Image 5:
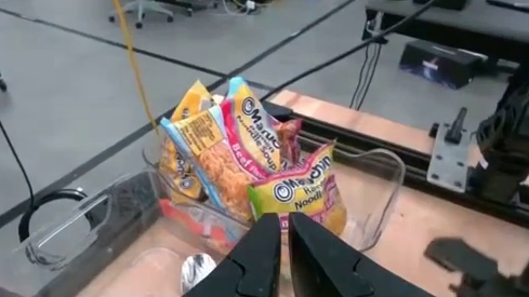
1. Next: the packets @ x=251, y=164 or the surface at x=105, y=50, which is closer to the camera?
the packets @ x=251, y=164
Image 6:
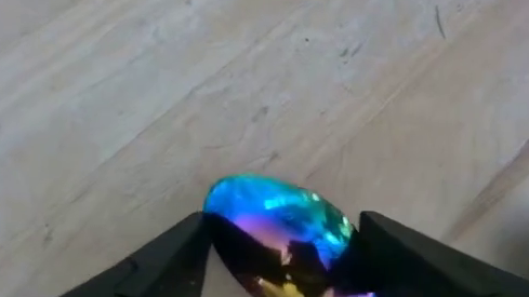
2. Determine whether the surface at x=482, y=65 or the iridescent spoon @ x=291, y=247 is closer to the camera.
the iridescent spoon @ x=291, y=247
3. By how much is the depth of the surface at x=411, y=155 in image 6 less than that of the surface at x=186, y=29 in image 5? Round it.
3.5 metres
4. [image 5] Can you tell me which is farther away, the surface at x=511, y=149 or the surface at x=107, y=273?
the surface at x=511, y=149
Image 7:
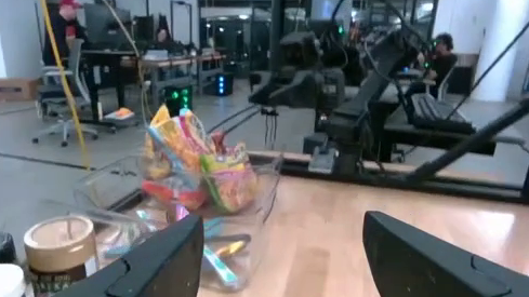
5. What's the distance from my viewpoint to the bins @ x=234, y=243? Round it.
0.5 metres
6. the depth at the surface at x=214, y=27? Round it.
5.4 metres
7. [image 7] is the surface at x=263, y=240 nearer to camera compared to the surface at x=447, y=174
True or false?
true
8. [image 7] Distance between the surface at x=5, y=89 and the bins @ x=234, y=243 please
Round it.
6.5 metres
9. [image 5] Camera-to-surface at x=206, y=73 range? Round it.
2.8 metres
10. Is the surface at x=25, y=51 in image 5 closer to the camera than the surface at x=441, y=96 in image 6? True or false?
false
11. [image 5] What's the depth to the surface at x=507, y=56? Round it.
0.7 metres
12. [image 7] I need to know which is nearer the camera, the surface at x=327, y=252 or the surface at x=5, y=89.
the surface at x=327, y=252
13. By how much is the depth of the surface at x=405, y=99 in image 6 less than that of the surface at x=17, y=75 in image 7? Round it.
5.4 metres
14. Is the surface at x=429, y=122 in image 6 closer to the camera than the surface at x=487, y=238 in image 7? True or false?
true
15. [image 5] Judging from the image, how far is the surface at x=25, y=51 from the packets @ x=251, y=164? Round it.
3.4 metres
